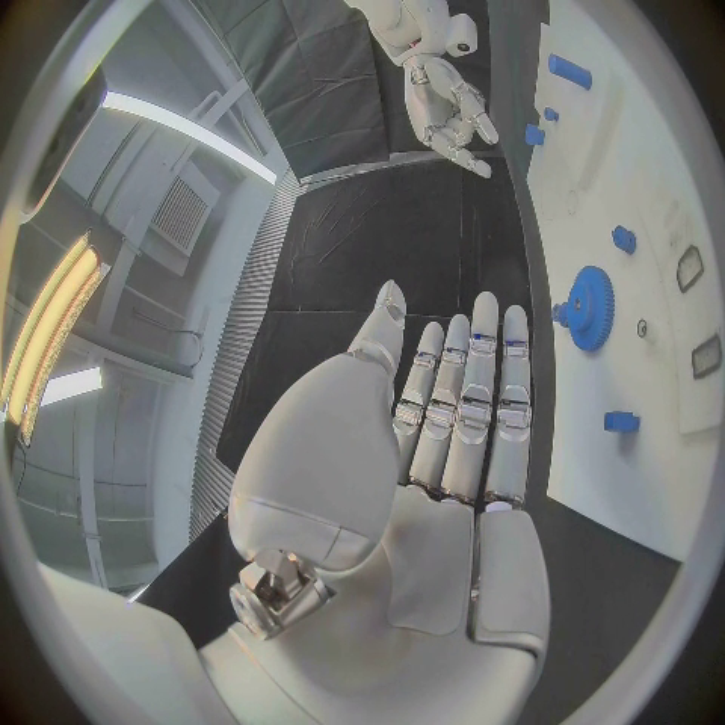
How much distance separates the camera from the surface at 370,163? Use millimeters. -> 982mm
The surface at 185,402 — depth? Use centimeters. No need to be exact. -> 130cm
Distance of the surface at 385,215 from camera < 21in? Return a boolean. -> false
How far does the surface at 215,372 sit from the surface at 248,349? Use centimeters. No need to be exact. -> 40cm
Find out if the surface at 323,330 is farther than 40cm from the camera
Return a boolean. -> true
